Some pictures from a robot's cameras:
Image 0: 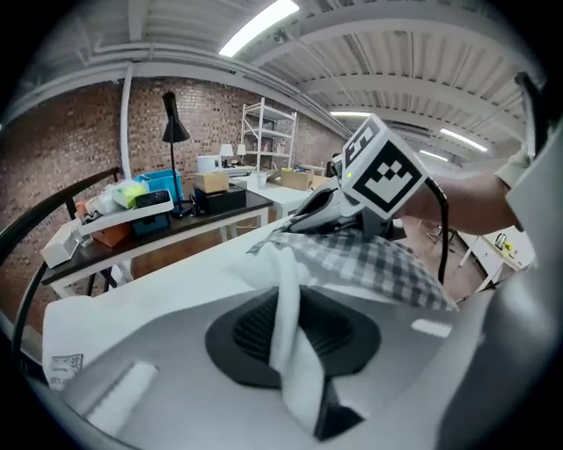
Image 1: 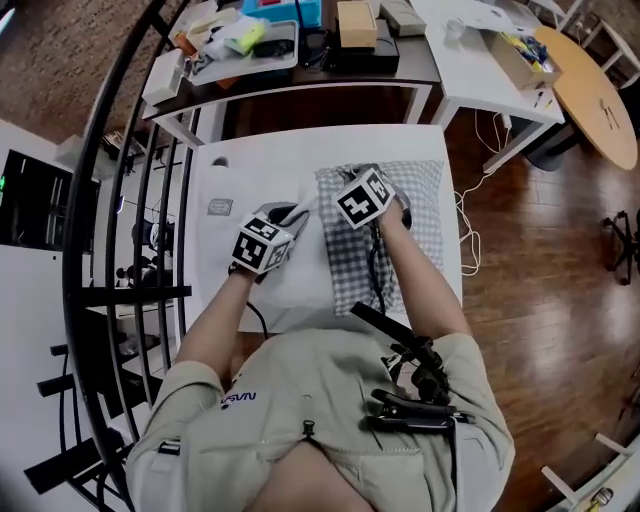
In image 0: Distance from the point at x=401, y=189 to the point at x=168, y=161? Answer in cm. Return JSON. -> {"value_cm": 280}
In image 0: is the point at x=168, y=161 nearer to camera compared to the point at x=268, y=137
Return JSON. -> {"value": true}
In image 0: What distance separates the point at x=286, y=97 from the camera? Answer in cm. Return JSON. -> {"value_cm": 266}
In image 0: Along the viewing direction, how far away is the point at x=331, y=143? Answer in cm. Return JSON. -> {"value_cm": 492}
